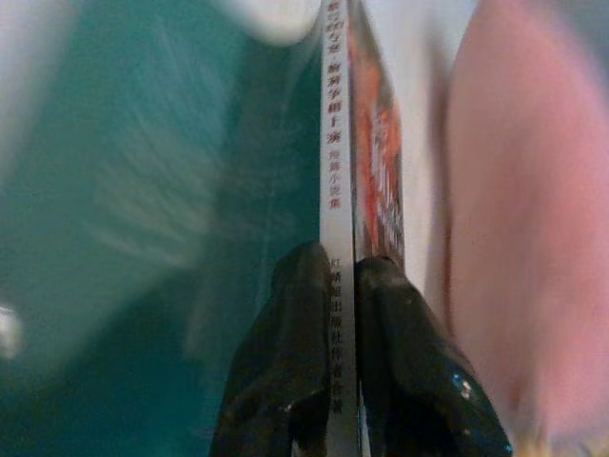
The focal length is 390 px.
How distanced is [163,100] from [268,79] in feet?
0.23

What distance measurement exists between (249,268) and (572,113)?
0.989ft

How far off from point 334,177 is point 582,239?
242mm

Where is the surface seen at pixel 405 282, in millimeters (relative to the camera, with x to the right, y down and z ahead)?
(20, 10, 78)

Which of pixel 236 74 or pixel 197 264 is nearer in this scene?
pixel 197 264

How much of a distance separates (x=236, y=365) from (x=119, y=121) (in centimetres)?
10.6

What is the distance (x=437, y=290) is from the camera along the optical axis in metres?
0.32

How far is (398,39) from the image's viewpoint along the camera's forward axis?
375 mm

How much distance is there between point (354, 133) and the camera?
0.383 feet

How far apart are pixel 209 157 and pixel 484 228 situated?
0.23m

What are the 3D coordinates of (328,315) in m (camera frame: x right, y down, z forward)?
(0.004, 0.016, 0.071)

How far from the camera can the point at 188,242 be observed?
14.9 cm

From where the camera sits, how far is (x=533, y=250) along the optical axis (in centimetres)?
26.6

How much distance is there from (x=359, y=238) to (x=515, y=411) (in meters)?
0.20

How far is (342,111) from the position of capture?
113 millimetres

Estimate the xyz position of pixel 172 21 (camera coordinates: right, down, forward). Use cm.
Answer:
(-5.6, -8.8, 16.1)

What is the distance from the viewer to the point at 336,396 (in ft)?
0.26

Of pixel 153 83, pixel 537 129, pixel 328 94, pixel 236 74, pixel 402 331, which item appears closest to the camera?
pixel 402 331

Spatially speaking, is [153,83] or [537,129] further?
[537,129]

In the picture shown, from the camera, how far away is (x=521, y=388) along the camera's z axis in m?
0.23

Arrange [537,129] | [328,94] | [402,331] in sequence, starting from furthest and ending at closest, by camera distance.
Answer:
[537,129], [328,94], [402,331]

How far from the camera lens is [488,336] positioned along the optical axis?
0.26 meters
